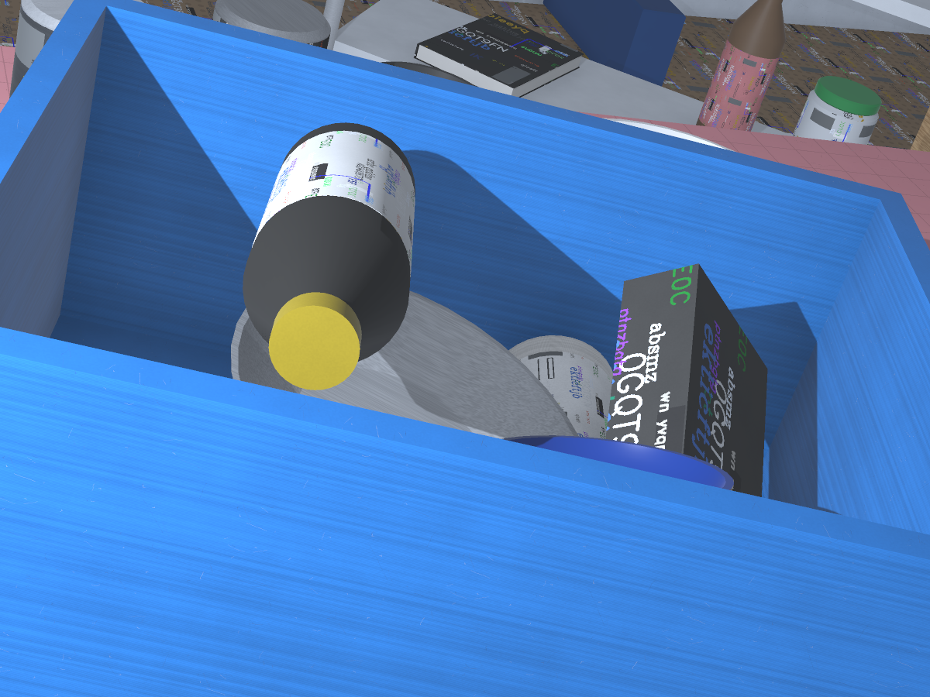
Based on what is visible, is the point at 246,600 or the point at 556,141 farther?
the point at 556,141

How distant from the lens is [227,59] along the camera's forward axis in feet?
2.389

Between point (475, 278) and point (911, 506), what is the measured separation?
0.245m

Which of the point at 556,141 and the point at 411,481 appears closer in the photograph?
the point at 411,481

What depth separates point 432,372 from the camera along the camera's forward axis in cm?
70.0

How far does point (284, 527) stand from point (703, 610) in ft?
0.460

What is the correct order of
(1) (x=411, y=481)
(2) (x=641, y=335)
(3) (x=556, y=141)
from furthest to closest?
1. (3) (x=556, y=141)
2. (2) (x=641, y=335)
3. (1) (x=411, y=481)

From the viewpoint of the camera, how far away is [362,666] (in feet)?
1.769

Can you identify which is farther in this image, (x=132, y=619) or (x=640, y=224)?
(x=640, y=224)

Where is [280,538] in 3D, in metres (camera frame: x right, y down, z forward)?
(-0.059, 0.061, 0.511)

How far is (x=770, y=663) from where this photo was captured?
21.11 inches

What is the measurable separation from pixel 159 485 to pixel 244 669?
8.0cm

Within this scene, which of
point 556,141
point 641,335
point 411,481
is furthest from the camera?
point 556,141

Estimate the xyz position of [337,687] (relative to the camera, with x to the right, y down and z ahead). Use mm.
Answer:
(-44, 116, 544)

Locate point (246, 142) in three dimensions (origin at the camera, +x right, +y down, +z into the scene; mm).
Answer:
(-103, -97, 750)

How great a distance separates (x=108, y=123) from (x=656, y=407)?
11.49 inches

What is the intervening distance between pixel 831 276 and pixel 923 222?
18.17 inches

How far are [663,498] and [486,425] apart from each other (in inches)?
7.89

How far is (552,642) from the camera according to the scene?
532 millimetres

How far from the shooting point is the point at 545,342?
778 mm

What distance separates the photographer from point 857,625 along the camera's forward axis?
1.729 ft

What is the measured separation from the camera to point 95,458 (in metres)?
0.495

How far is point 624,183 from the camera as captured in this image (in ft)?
2.490
